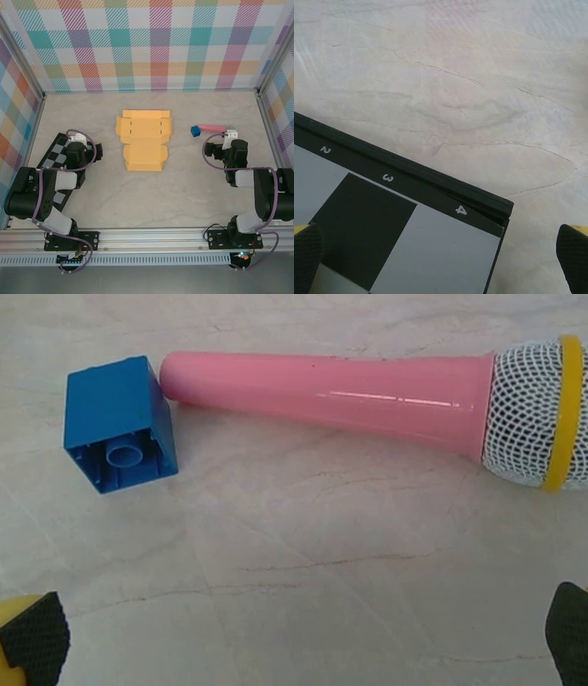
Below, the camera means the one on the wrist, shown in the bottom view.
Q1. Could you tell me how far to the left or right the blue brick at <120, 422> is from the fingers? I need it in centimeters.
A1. left: 6.6 centimeters

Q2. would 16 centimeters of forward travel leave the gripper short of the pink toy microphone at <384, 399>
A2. nope

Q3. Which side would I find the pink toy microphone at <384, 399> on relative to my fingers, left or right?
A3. right

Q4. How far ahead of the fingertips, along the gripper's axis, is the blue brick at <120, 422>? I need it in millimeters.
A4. 91 millimeters

